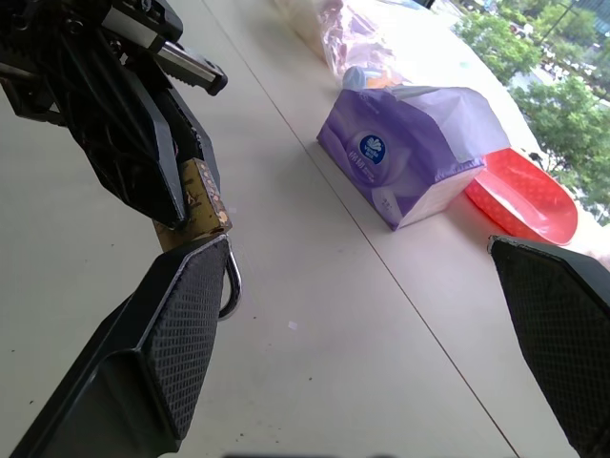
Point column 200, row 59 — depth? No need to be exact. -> Roughly 17 cm
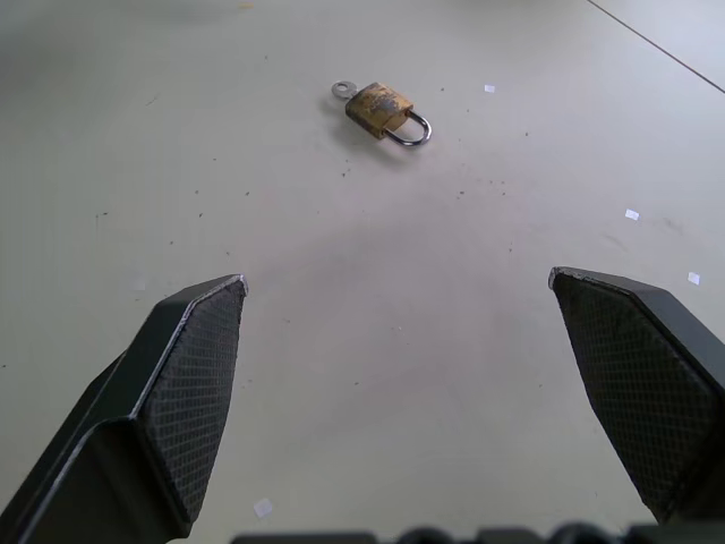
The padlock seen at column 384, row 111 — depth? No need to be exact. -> Roughly 21 cm
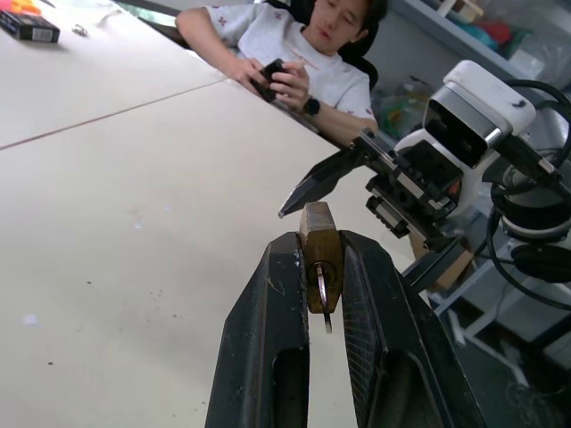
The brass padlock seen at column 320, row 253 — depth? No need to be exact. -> Roughly 9 cm
